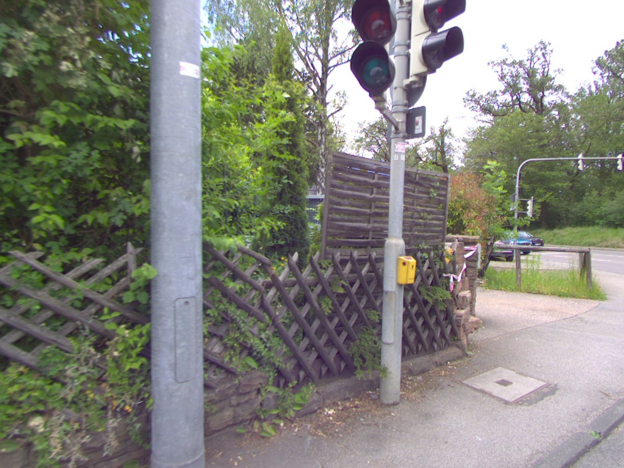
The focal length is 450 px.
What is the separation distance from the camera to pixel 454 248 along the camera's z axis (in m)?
5.27

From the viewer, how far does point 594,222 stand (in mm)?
45140

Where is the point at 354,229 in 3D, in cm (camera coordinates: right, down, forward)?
(36, -4, 377)

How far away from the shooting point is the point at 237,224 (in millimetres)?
2863

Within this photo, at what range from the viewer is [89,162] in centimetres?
229

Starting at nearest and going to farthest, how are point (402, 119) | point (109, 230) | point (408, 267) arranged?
point (109, 230), point (402, 119), point (408, 267)

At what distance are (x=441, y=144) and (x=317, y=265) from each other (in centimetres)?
5706

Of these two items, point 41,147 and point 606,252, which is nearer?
point 41,147

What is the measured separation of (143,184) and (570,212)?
52.2m

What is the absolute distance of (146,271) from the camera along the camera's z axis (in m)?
2.29

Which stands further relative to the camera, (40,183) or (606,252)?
(606,252)

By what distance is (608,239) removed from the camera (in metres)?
35.7

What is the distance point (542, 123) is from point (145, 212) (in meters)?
49.8

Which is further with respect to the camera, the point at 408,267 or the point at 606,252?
the point at 606,252

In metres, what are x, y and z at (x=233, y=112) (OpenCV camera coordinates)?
(-0.54, -0.80, 3.09)

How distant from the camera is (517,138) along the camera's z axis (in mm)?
46196

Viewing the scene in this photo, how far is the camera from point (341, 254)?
3.64 m

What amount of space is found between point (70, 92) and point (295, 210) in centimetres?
267

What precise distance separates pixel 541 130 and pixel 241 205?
5546 centimetres

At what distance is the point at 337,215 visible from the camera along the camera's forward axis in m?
3.62

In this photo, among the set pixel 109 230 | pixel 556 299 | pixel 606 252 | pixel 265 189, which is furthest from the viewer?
pixel 606 252

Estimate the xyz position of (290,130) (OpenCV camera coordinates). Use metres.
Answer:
(-0.22, -1.02, 4.61)

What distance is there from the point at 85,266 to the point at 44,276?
0.62 ft
